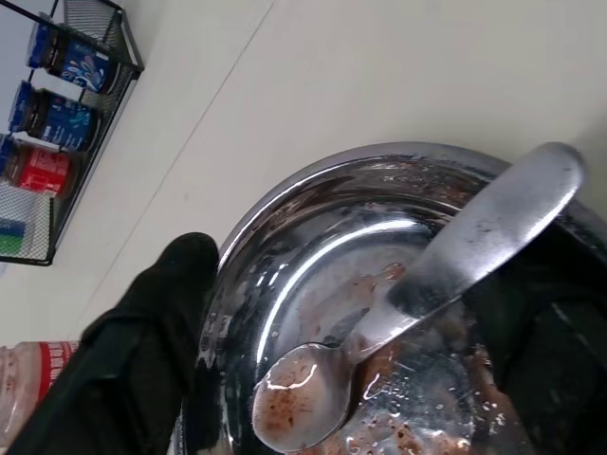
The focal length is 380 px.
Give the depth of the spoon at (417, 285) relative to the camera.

About 0.087 meters.

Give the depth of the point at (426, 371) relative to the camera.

About 0.117 meters.

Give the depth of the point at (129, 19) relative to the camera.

About 0.458 meters.

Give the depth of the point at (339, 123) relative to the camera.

About 0.170 meters.

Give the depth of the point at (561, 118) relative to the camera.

About 0.104 meters.

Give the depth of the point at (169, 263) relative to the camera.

About 0.085 meters.

